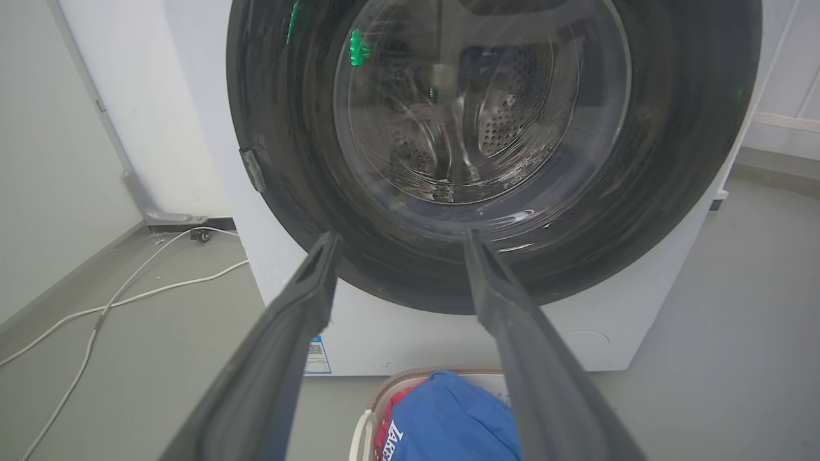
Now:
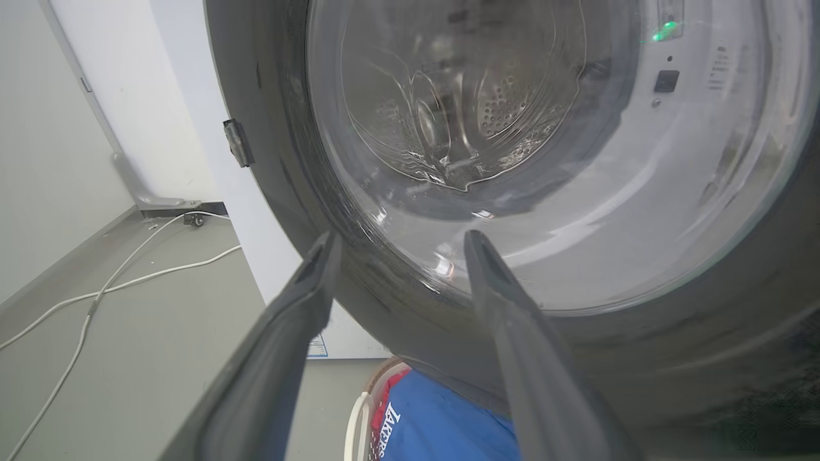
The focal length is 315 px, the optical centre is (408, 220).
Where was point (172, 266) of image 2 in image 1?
[178, 281]
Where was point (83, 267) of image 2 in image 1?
[91, 281]
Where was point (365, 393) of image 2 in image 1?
[368, 411]
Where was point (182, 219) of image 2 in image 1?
[188, 234]
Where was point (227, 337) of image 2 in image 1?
[231, 353]
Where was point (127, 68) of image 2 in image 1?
[140, 89]
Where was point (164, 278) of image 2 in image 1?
[170, 293]
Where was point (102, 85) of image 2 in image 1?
[115, 105]
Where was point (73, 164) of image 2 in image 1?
[85, 180]
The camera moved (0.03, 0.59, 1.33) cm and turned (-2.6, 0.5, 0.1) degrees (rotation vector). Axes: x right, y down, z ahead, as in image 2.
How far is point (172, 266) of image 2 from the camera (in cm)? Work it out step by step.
In image 1: (178, 281)
Lens distortion: small
Corrected for the turn = (178, 281) rotated by (2.6, -0.5, -0.1) degrees = (176, 267)
Shift in x = 176 - 172 = 4 px, too small to triangulate
Estimated depth ≈ 88.9 cm
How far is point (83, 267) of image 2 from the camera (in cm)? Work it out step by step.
In image 1: (91, 281)
Lens distortion: too large to triangulate
Estimated depth ≈ 87.5 cm
